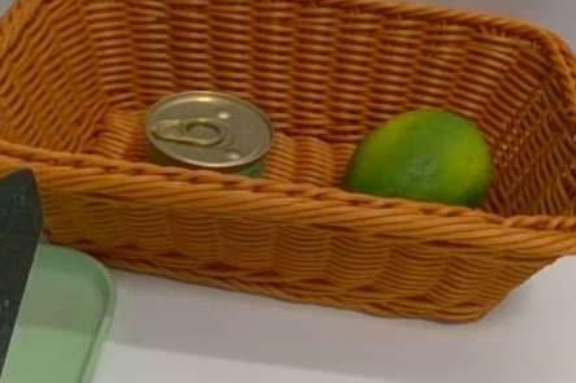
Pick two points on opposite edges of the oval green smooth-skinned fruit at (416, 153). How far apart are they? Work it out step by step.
Actual size ~ 6.5 cm
Endpoints: (360, 146), (491, 163)
Size in the image = sqrt((491 - 360)**2 + (163 - 146)**2) = 132 px
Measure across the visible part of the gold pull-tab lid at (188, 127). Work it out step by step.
Actual size ~ 6.6 cm
Endpoints: (144, 121), (271, 140)
Size in the image = sqrt((271 - 144)**2 + (140 - 121)**2) = 128 px
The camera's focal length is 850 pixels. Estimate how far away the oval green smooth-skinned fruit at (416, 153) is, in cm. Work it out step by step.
Distance from the camera = focal length * actual size / size in the image = 850 * 6.5 / 132 = 41.9 cm
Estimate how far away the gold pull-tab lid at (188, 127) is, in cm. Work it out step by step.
Distance from the camera = focal length * actual size / size in the image = 850 * 6.6 / 128 = 43.8 cm
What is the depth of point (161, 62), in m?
0.50
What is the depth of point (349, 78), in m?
0.50
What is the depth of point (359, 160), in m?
0.42
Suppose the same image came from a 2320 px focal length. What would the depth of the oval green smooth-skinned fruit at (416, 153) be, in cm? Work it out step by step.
Distance from the camera = focal length * actual size / size in the image = 2320 * 6.5 / 132 = 114.2 cm
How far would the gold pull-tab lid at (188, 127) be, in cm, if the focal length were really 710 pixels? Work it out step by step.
Distance from the camera = focal length * actual size / size in the image = 710 * 6.6 / 128 = 36.6 cm
